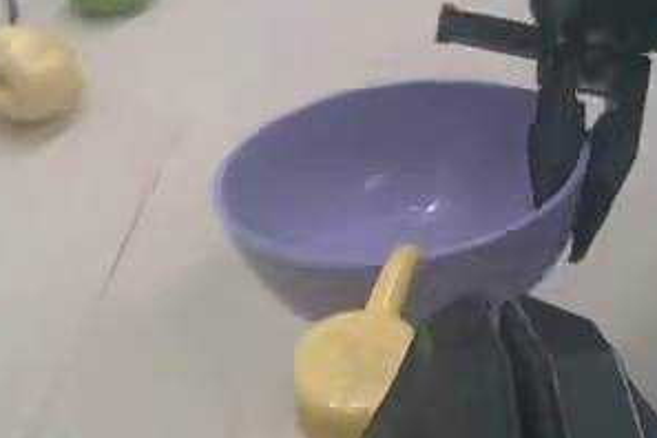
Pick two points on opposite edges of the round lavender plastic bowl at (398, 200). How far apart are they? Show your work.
Actual span ≈ 12.8 cm
Opposite edges: (215, 200), (576, 200)
Span in pixels = 576 - 215 = 361 px
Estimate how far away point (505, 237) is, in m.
0.272
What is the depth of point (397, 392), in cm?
7.7
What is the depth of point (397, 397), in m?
0.077
